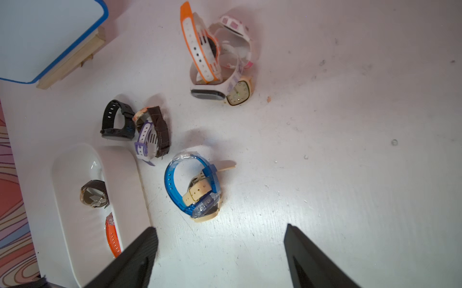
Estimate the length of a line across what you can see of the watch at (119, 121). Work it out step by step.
Physical size ≈ 5.8 cm
Edges: (116, 139), (123, 103)
Size in the image = √((123 − 116)² + (139 − 103)²) = 37 px
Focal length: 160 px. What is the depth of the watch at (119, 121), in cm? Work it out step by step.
Distance = focal length × physical size / size in the image = 160 × 5.8 / 37 = 25.1 cm
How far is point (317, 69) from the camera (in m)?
0.177
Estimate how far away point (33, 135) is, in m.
0.434
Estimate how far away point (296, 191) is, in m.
0.196
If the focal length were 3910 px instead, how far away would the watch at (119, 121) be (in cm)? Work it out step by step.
Distance = focal length × physical size / size in the image = 3910 × 5.8 / 37 = 612.9 cm
